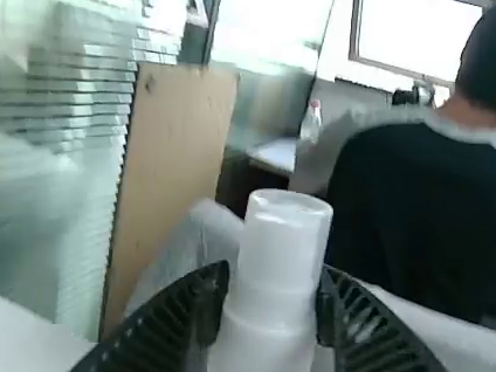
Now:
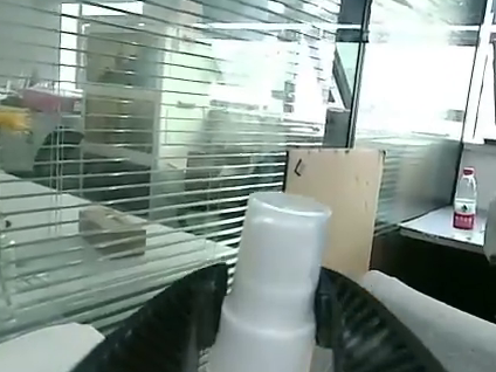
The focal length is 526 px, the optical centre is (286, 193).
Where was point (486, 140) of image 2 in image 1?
[336, 79]
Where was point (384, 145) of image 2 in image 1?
[239, 70]
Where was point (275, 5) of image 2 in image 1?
out of view
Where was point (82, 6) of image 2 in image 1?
out of view
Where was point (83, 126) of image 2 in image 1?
out of view
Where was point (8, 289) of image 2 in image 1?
out of view
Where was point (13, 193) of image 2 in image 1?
out of view
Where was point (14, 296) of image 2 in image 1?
out of view
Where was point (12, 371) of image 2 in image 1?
out of view
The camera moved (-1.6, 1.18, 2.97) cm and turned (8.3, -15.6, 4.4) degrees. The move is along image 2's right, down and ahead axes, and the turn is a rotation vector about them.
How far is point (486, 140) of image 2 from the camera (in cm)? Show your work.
Match in image 1: (336, 79)
Lens distortion: small
Corrected for the turn = (336, 79) rotated by (-8.3, 15.6, -4.4) degrees = (479, 143)
Shift in x = 479 − 486 = -7 px, too small to triangulate
Depth by eye ≈ 208.7 cm
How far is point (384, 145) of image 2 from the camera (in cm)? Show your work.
Match in image 1: (239, 70)
Lens distortion: small
Corrected for the turn = (239, 70) rotated by (-8.3, 15.6, -4.4) degrees = (377, 146)
Shift in x = 377 − 384 = -7 px, too small to triangulate
Depth by eye ≈ 149.0 cm
